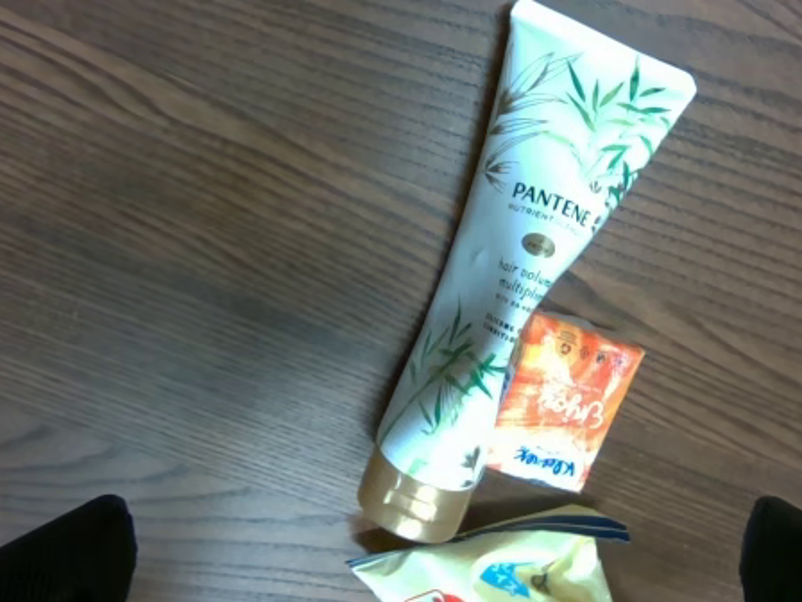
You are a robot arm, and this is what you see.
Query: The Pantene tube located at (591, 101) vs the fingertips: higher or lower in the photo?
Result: Higher.
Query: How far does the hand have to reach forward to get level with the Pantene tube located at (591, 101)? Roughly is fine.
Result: Approx. 16 cm.
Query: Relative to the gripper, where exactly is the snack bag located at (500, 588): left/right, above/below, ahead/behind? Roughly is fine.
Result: Right by 4 cm, then down by 17 cm, then forward by 13 cm.
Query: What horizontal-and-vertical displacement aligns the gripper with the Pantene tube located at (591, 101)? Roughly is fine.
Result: Right by 6 cm, then up by 5 cm.
